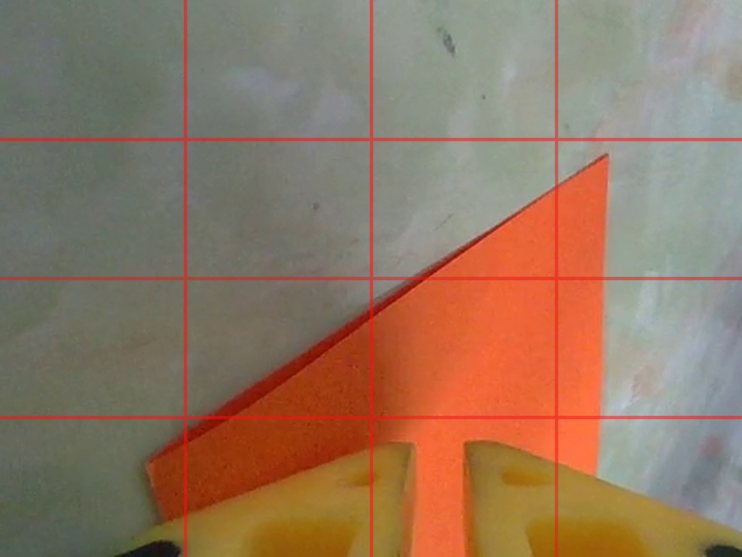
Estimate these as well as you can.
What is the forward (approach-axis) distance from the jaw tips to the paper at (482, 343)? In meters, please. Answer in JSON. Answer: {"answer_m": 0.018}
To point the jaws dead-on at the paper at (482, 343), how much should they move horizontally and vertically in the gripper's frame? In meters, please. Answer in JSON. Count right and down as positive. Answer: {"right_m": 0.007, "down_m": -0.001}
